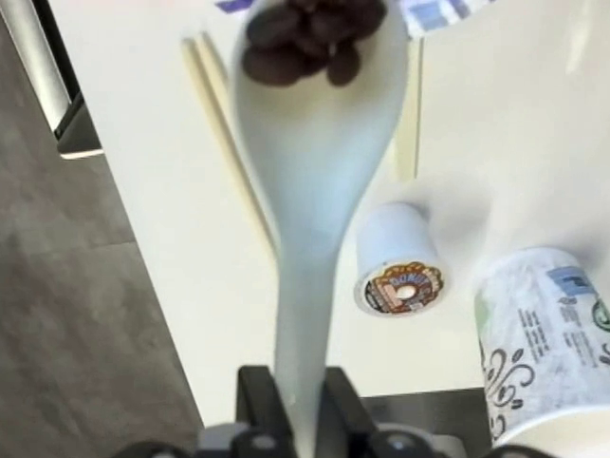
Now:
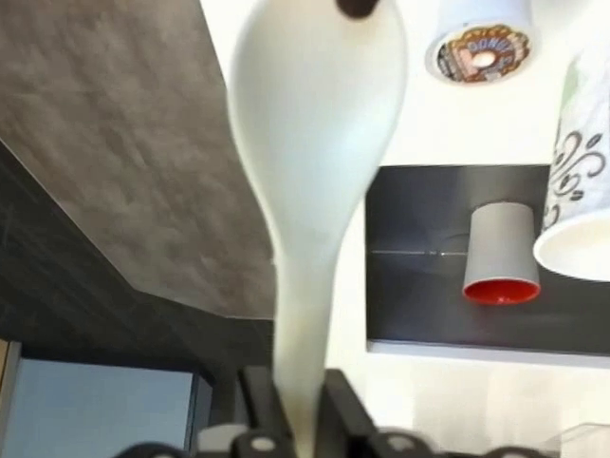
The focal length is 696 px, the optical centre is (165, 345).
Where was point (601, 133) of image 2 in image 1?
[522, 348]
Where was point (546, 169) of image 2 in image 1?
[478, 389]
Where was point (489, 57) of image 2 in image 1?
[410, 290]
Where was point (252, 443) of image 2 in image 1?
on the gripper
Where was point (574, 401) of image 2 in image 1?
out of view
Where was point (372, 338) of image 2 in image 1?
out of view
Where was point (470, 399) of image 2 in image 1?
out of view
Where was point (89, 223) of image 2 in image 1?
out of view
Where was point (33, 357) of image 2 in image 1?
out of view
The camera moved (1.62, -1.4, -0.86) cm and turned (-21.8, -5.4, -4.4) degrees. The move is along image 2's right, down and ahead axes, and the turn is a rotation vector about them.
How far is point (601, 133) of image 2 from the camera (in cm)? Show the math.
In image 1: (522, 348)
Lens distortion: small
Corrected for the turn = (522, 348) rotated by (21.8, 5.4, 4.4) degrees = (648, 97)
Disparity in x = 648 - 601 = 47 px
Pixels from centre = 648 - 165 = 483 px
Depth = (focal length * move right - pixels from centre * move ahead) / disparity = (696 * 1.62 - 483 * (-0.86)) / 47 = (1127.52 - (-415.38)) / 47 = 1542.9 / 47 = 32.8 cm
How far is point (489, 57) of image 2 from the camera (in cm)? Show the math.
In image 1: (410, 290)
Lens distortion: small
Corrected for the turn = (410, 290) rotated by (21.8, 5.4, 4.4) degrees = (534, 18)
Disparity in x = 534 - 489 = 45 px
Pixels from centre = 534 - 165 = 369 px
Depth = (focal length * move right - pixels from centre * move ahead) / disparity = (696 * 1.62 - 369 * (-0.86)) / 45 = (1127.52 - (-317.34)) / 45 = 1444.86 / 45 = 32.1 cm
